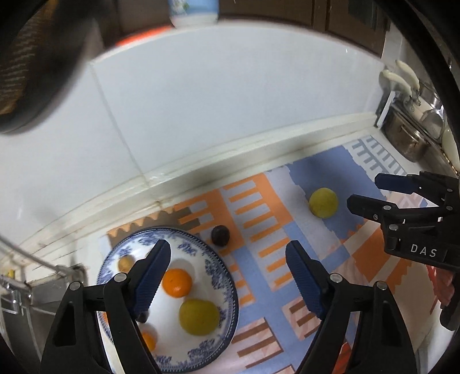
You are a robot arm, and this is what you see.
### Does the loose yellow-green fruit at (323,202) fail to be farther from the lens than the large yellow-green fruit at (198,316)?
no

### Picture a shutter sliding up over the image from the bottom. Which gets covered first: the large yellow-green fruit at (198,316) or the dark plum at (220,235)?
the large yellow-green fruit

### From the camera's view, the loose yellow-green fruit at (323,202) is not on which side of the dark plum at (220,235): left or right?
left

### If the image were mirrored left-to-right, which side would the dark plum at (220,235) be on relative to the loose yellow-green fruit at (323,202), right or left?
right

